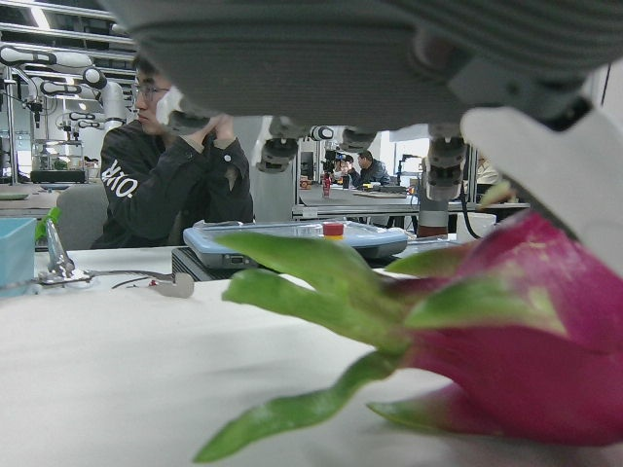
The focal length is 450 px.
The z-distance from the camera to the surface at [100, 172] is 1032 mm.
In this image, the depth of the surface at [519, 188] is roughly 89 mm.
The 3D distance between the surface at [514, 413] and the surface at [100, 172] comes to 1041 mm.
The estimated depth of the surface at [514, 413] from the camera is 189 mm.
Judging by eye, the surface at [551, 209] is 87 mm from the camera.
The estimated depth of the surface at [598, 296] from the camera is 130 mm.
The surface at [395, 319] has a depth from the camera of 192 mm.
